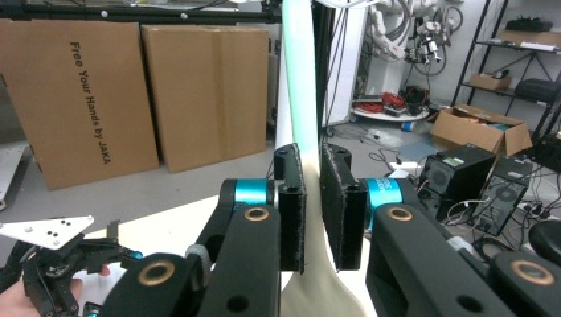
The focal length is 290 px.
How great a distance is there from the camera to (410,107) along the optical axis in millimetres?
2875

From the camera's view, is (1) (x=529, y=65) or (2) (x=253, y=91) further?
(1) (x=529, y=65)

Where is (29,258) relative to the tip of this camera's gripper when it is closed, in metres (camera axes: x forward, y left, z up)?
(0.250, 0.326, -0.121)

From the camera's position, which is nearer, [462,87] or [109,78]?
[109,78]

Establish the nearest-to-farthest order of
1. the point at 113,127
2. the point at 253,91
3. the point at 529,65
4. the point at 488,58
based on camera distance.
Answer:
the point at 113,127 < the point at 253,91 < the point at 529,65 < the point at 488,58

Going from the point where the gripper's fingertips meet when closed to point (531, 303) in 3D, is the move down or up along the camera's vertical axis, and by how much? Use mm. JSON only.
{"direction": "down", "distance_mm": 17}

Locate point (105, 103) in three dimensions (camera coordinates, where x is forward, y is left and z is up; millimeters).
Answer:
(1634, 1000, 312)

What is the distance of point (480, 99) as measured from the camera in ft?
8.998

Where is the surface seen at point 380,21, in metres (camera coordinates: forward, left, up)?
(2.434, -0.853, 1.162)

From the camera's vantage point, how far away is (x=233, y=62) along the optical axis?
1.821 meters

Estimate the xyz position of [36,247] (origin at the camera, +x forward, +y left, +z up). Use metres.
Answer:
(0.369, 0.315, -0.116)

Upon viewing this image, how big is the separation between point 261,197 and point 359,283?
45.8 cm

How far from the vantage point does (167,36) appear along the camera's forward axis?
1553 mm

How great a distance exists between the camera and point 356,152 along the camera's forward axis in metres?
2.343

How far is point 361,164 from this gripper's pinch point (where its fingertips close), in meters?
2.151

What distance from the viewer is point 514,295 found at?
0.049m

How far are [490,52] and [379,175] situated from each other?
1.757m

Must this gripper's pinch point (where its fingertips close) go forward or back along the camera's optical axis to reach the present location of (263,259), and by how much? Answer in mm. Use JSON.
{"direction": "back", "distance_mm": 59}

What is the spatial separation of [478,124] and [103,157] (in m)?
2.648

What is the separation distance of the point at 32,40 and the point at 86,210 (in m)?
0.885

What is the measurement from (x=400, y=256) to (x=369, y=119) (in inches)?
123.20

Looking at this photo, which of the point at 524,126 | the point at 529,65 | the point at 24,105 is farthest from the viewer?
the point at 529,65

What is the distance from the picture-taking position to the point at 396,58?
2589mm

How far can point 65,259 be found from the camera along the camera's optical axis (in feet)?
1.206

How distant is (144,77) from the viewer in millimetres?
1719

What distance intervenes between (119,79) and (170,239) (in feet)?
4.606
